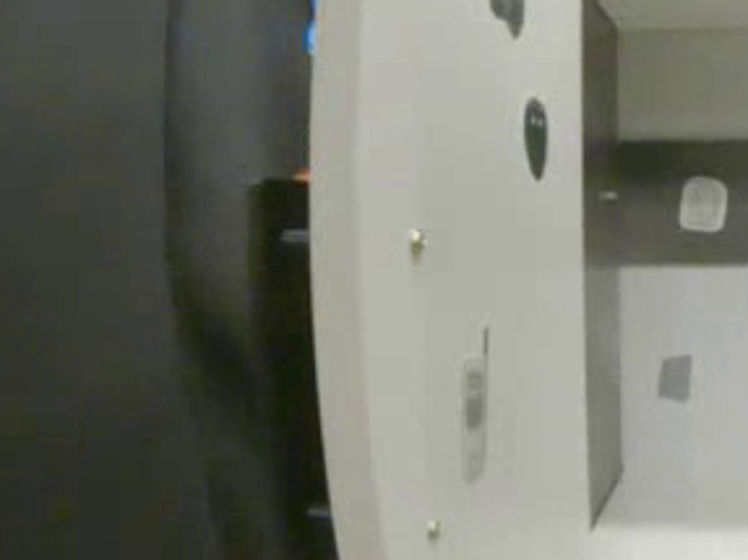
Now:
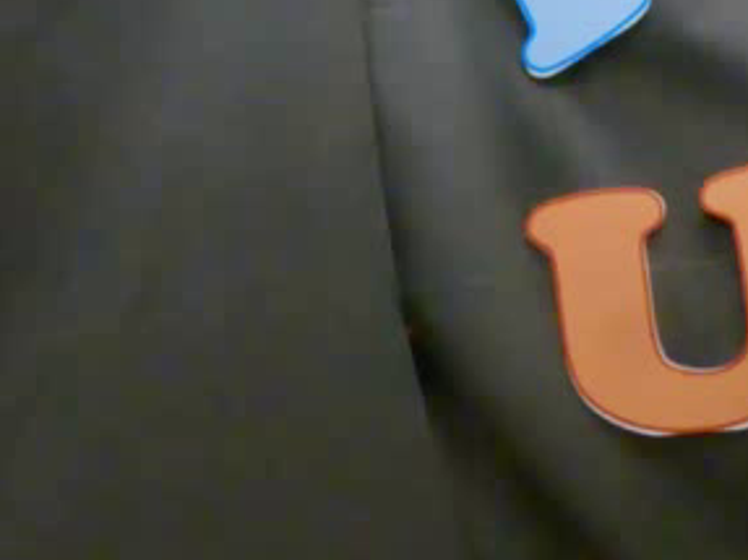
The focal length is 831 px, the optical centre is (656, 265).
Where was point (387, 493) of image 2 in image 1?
[140, 415]
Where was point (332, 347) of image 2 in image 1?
[104, 281]
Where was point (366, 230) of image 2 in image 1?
[148, 181]
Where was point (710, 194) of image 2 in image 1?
hidden
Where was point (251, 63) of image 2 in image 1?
[69, 27]
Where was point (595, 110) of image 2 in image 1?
hidden
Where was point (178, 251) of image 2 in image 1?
out of view
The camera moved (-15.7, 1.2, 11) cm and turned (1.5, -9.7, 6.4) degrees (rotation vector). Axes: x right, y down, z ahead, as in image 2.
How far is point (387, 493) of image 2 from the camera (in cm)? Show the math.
Match in image 1: (140, 415)
Lens distortion: too large to triangulate
Depth by eye ~ 84.5 cm
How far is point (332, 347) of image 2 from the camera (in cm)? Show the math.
Match in image 1: (104, 281)
Lens distortion: too large to triangulate
Depth by eye ~ 80.7 cm
